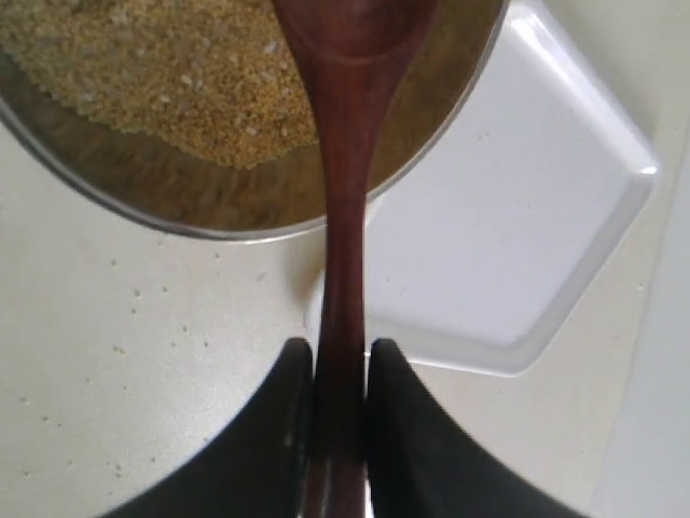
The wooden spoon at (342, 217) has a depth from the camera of 10.5 centimeters.
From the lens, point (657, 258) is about 49.8 centimeters away.
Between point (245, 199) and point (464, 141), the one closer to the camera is point (245, 199).
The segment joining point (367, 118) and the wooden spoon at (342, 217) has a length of 2.1 centimeters.
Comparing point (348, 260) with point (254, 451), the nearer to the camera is point (254, 451).
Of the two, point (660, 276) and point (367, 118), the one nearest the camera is point (367, 118).
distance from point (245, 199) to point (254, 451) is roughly 9.0 centimeters
